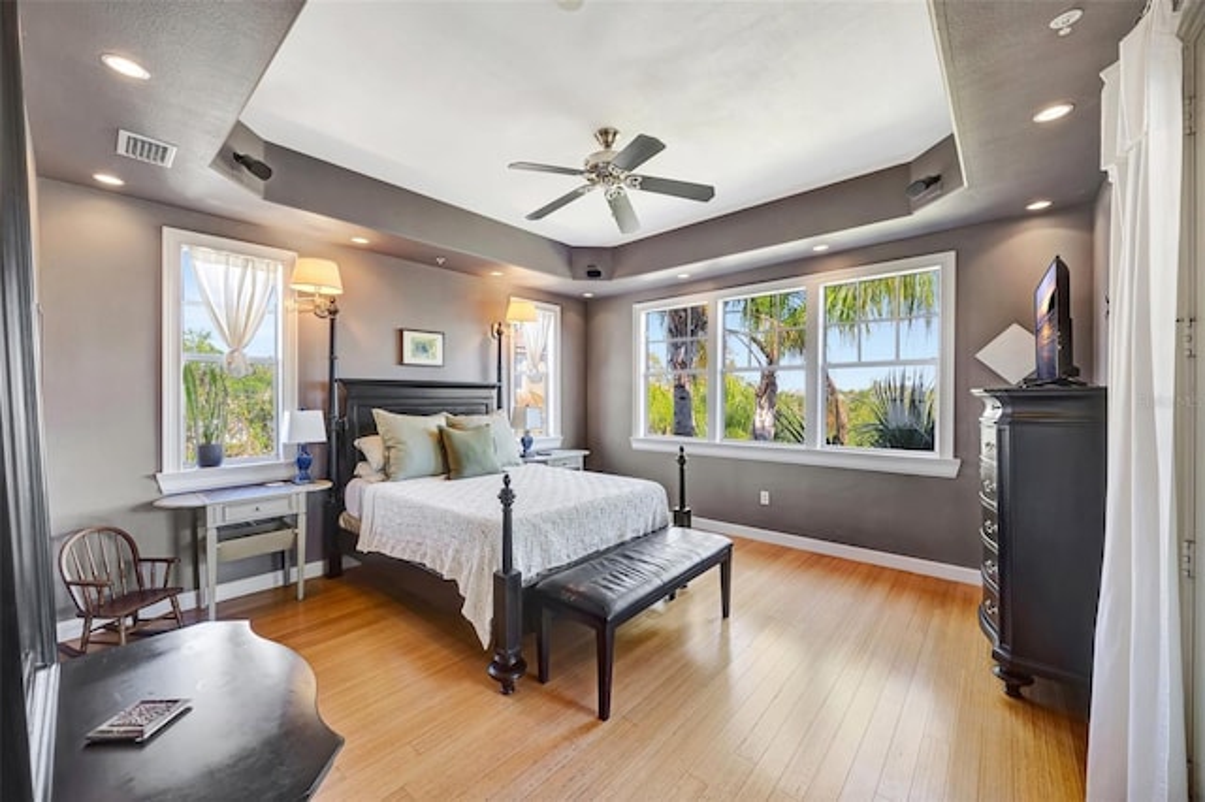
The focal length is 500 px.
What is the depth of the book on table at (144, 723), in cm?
101.8
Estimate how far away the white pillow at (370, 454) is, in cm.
376.1
